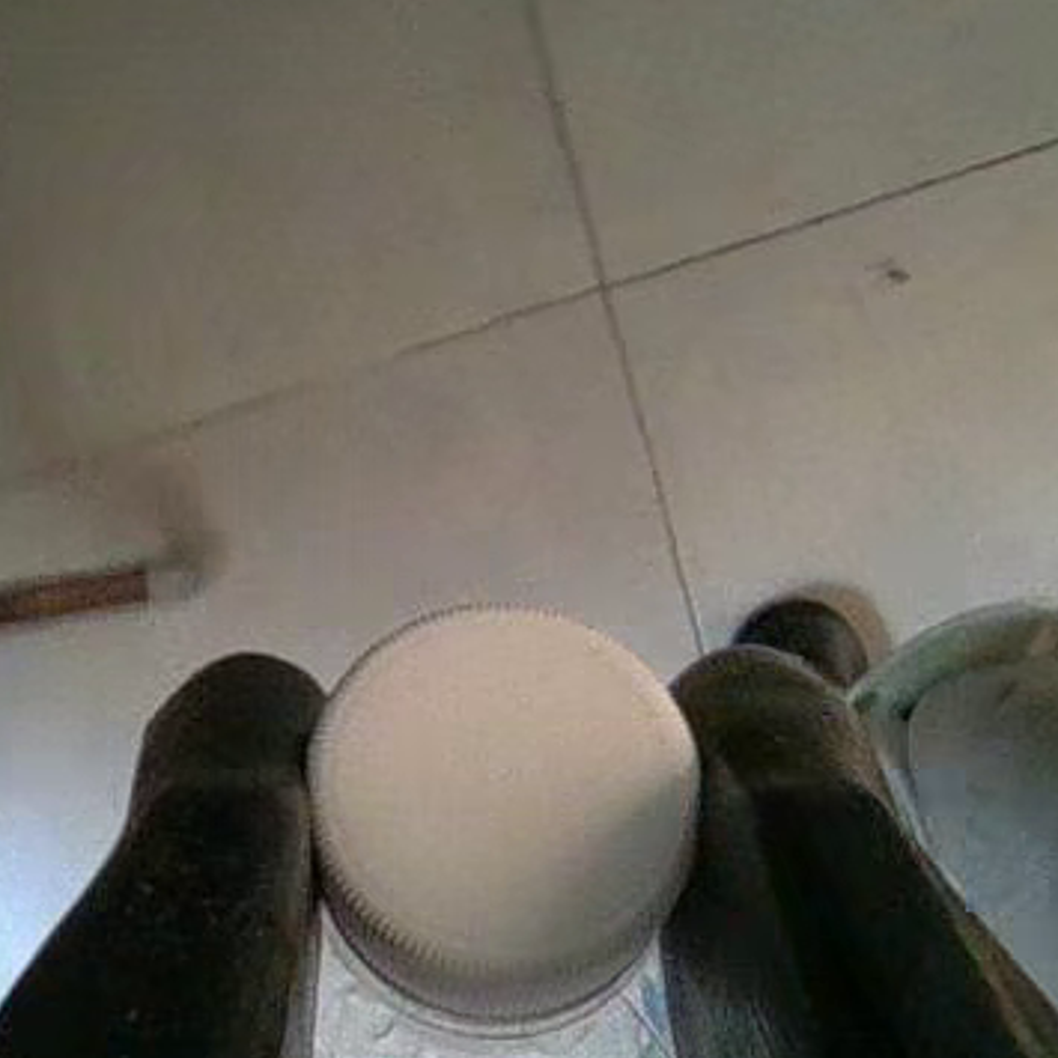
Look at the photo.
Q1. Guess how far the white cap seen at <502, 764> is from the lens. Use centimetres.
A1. 8.3

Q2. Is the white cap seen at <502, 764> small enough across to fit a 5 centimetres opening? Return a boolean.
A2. true

